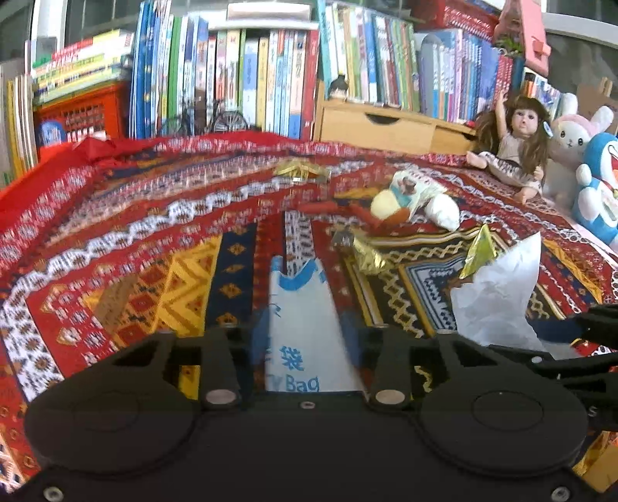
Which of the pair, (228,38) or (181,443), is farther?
(228,38)

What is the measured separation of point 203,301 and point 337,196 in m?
0.219

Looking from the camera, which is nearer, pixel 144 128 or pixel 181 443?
pixel 181 443

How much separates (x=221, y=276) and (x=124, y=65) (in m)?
0.451

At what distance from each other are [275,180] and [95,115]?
385 mm

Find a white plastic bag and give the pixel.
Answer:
(305, 320)

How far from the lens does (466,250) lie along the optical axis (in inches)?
10.94

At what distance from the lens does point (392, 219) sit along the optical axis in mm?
306

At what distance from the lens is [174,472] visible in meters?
0.035

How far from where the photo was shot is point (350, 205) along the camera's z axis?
12.98 inches

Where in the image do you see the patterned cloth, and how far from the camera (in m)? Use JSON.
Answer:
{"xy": [115, 239], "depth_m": 0.234}

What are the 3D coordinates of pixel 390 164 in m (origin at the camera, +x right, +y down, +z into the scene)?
(0.143, -0.152, 0.481)

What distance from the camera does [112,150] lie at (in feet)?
1.243

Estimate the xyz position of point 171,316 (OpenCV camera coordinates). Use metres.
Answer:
(-0.093, 0.045, 0.176)

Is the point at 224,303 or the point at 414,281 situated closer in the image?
the point at 224,303

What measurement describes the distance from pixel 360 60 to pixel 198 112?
0.345 m

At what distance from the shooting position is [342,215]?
1.008ft

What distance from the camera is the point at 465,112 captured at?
56.0 cm

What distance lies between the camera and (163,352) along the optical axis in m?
0.075
